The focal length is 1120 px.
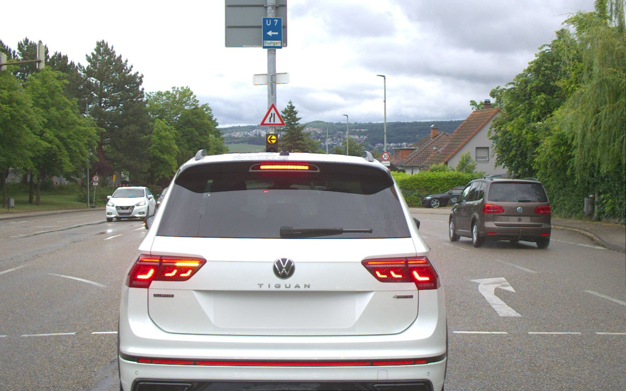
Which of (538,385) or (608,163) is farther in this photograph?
(608,163)

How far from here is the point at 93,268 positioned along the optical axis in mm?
19374

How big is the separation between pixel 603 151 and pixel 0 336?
2566 cm

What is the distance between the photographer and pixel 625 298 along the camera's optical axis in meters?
14.8

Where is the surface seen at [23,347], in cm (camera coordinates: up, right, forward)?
(-142, -263, 1021)

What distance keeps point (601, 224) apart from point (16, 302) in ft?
92.4

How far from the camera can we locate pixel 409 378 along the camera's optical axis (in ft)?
18.3

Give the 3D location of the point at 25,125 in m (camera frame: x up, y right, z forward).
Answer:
(3.82, -16.66, 65.30)

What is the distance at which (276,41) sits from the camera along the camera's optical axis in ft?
117

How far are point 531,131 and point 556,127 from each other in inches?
190

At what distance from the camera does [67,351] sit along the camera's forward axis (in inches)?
394

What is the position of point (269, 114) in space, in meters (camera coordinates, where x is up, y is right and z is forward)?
(2.43, -1.31, 35.52)

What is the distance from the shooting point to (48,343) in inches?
410

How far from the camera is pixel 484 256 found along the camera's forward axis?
22239 mm

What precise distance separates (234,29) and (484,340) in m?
26.4

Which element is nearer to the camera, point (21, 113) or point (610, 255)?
point (610, 255)

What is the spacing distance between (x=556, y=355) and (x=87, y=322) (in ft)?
16.3

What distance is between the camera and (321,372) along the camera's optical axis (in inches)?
217

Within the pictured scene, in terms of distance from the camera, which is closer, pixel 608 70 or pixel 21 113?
pixel 608 70

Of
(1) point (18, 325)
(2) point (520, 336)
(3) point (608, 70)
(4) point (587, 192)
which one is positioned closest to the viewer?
(2) point (520, 336)

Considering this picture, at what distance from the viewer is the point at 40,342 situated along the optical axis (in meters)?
10.4

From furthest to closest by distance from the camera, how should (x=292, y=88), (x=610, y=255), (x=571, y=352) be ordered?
1. (x=292, y=88)
2. (x=610, y=255)
3. (x=571, y=352)

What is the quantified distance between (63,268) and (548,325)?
10.2 meters
